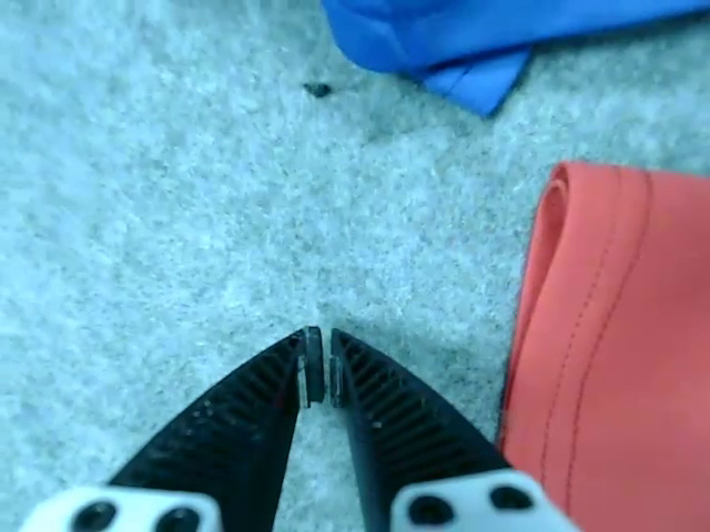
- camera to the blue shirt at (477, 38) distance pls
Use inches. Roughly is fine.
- roughly 4 inches
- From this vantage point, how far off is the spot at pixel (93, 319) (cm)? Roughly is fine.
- roughly 13 centimeters
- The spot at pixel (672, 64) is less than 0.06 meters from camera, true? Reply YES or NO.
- NO
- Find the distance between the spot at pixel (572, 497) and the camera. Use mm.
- roughly 119 millimeters
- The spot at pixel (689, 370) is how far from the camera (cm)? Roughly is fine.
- roughly 11 centimeters
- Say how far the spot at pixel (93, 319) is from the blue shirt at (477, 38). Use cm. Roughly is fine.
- roughly 11 centimeters
